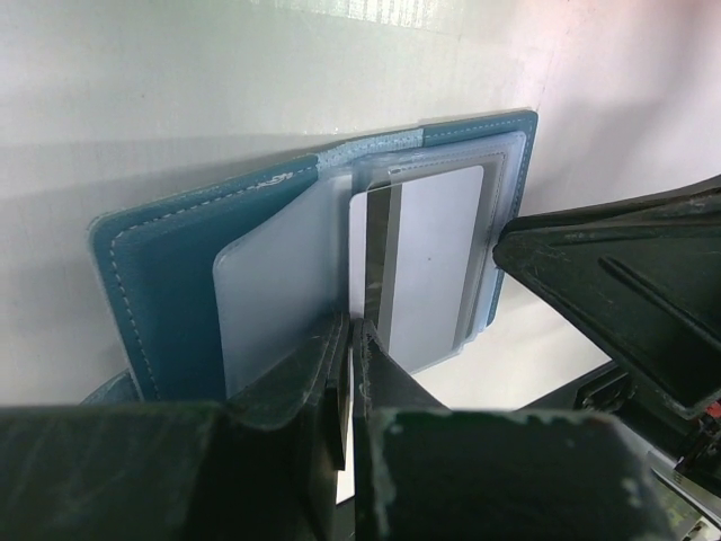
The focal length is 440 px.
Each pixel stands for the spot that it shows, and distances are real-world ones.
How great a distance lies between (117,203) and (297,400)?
6.5cm

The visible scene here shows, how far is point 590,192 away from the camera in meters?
0.22

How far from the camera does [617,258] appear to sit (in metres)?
0.15

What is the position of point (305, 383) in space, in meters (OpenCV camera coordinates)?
(-0.012, 0.021, 0.086)

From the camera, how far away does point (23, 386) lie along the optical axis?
0.359 feet

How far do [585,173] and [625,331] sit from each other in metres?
0.09

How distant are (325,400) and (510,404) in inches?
9.28

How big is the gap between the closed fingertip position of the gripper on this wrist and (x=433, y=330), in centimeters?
4.8

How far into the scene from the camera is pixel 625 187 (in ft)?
0.77

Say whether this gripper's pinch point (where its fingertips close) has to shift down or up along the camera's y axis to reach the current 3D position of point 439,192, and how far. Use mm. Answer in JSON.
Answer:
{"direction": "up", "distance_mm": 44}

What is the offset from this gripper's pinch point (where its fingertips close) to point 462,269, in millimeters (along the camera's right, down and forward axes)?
(43, -18, 26)

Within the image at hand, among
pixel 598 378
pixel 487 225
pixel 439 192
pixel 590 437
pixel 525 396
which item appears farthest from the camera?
pixel 598 378

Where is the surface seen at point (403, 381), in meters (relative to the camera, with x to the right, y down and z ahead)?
(0.008, 0.021, 0.089)

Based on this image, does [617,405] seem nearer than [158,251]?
No

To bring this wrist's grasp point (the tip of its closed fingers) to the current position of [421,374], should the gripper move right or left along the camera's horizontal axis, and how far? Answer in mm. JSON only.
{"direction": "right", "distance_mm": 31}

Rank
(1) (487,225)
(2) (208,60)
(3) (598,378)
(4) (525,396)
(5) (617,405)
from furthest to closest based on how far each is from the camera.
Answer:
(5) (617,405) > (3) (598,378) > (4) (525,396) > (1) (487,225) > (2) (208,60)

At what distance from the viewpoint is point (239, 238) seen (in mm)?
115

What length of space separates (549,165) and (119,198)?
163 millimetres

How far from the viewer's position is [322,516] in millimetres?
79

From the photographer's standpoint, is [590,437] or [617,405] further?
[617,405]

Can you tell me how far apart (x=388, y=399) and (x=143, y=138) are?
0.257 feet

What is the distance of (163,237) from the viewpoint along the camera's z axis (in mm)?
103

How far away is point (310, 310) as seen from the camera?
0.14 metres

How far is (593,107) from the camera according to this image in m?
0.18

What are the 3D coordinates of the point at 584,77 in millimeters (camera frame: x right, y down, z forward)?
(86, -78, 172)
